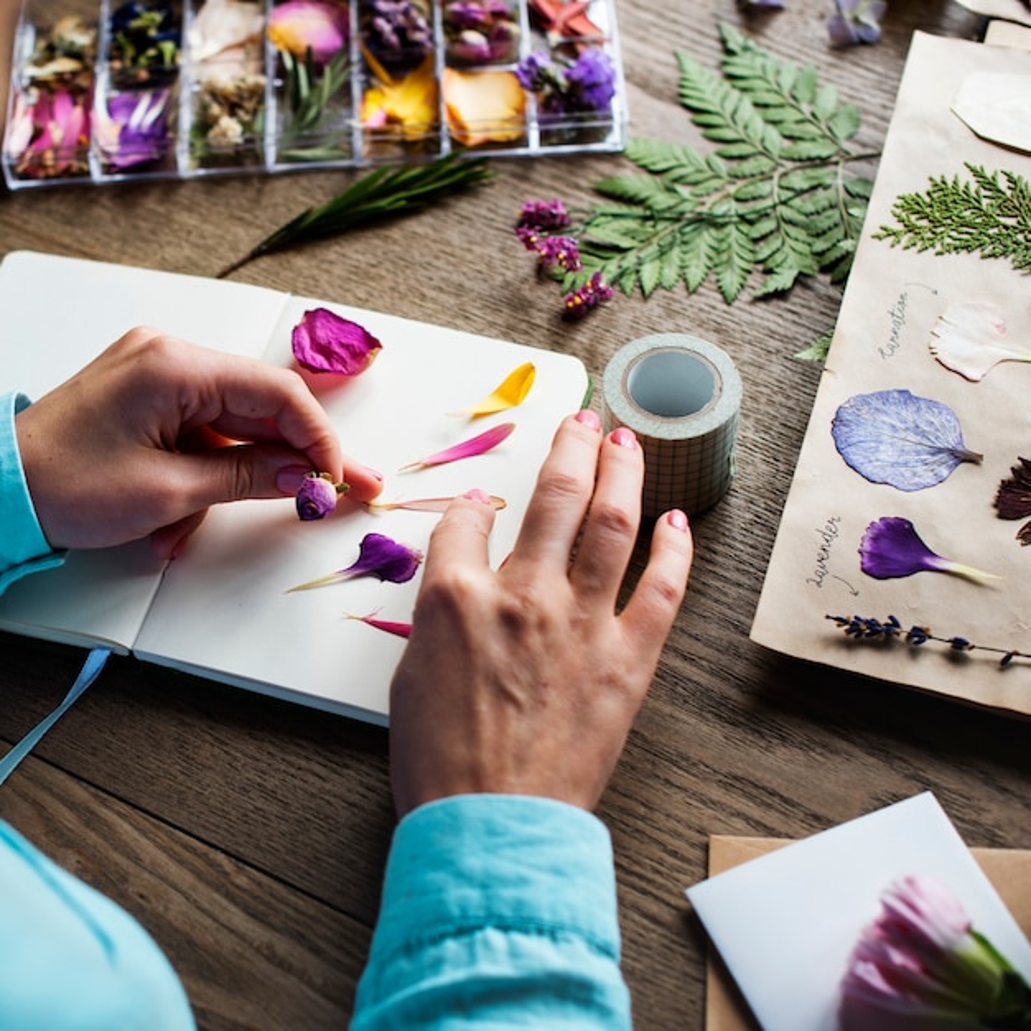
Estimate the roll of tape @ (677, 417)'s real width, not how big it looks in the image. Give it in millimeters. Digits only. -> 55
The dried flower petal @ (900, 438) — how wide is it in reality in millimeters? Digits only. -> 39
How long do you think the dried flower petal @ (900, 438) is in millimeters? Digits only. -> 62
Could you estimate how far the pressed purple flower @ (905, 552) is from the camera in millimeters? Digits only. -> 657
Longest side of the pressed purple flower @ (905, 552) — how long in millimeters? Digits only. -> 54
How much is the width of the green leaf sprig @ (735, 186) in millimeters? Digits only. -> 119
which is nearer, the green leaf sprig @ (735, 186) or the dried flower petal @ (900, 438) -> dried flower petal
